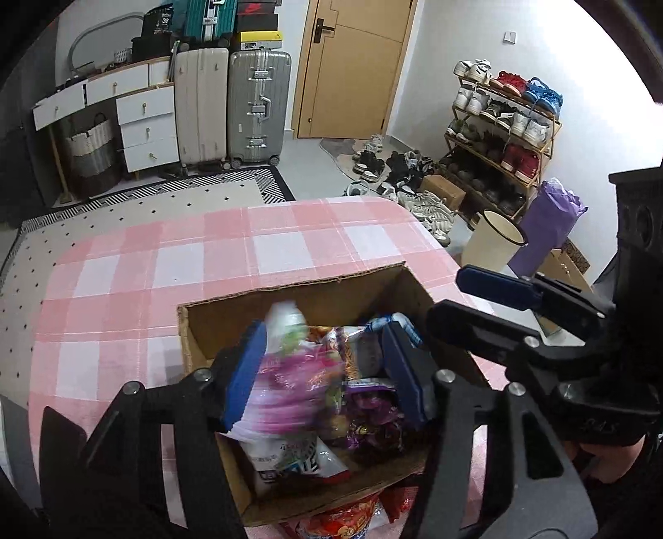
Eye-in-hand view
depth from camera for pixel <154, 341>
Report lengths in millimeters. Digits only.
265
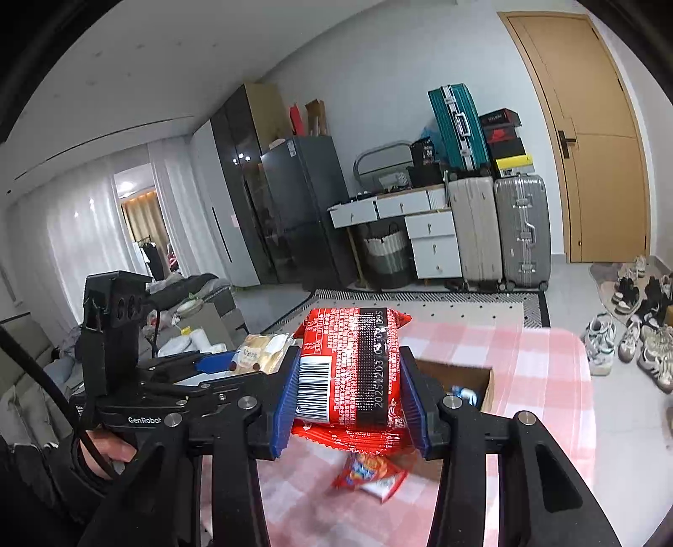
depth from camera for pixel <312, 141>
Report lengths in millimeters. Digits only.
2490
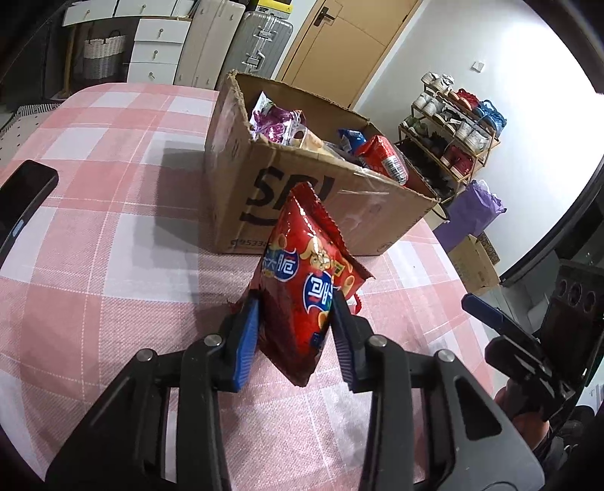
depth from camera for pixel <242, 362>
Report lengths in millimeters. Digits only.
73
